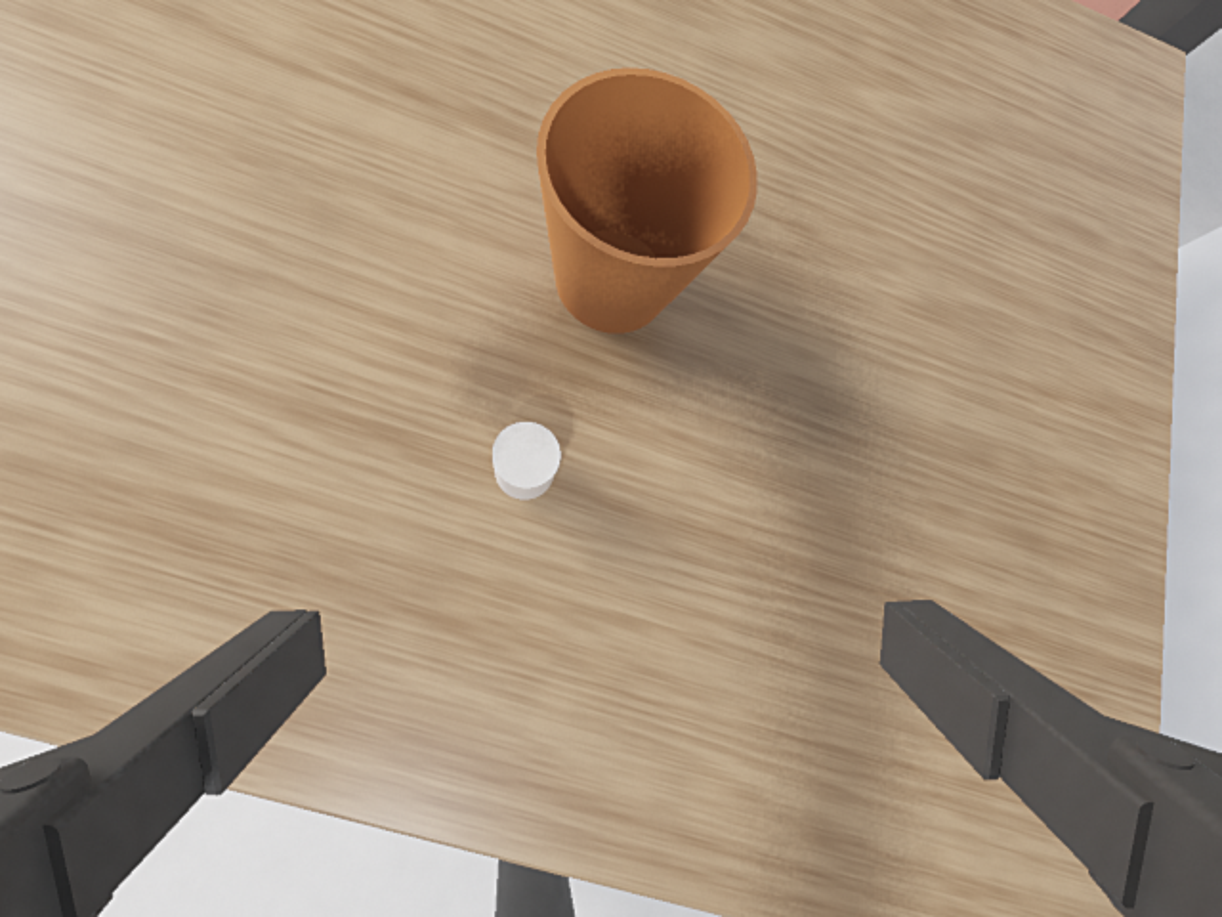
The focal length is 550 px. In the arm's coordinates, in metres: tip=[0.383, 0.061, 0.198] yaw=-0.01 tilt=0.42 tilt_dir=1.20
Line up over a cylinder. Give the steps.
Cylinder: pixel (526, 459)
Where the gripper would land: (554, 603)
Gap right in the picture ≈ -0.014 m
Gap up in the picture ≈ 0.055 m
Picture right, in the arm's axes = (cos(yaw), sin(yaw)) = (cos(-0.01), sin(-0.01)) = (1.000, -0.010)
Picture up, in the arm's axes = (-sin(yaw), cos(yaw)) = (0.010, 1.000)
Move = gap right × picture right + gap up × picture up = -0.014 × (1.000, -0.010) + 0.055 × (0.010, 1.000) = (-0.013, 0.055) m
Target = tip + move = (0.383, 0.061) + (-0.013, 0.055) = (0.370, 0.116) m
Distance to move = √((-0.013)² + 0.055²) = 0.057 m
Lined up before moving (within 0.02 m)? 0.057 ≥ 0.02, so no
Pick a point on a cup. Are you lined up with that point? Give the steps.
Cup: pixel (638, 191)
Where the gripper would land: (554, 603)
Gap right in the picture ≈ 0.034 m
Gap up in the picture ≈ 0.181 m
Picture right, in the arm's axes = (cos(yaw), sin(yaw)) = (cos(-0.01), sin(-0.01)) = (1.000, -0.010)
Picture up, in the arm's axes = (-sin(yaw), cos(yaw)) = (0.010, 1.000)
Move = gap right × picture right + gap up × picture up = 0.034 × (1.000, -0.010) + 0.181 × (0.010, 1.000) = (0.036, 0.181) m
Target = tip + move = (0.383, 0.061) + (0.036, 0.181) = (0.419, 0.242) m
Distance to move = √(0.036² + 0.181²) = 0.185 m
Lined up (within 0.02 m)? 0.185 ≥ 0.02, so no
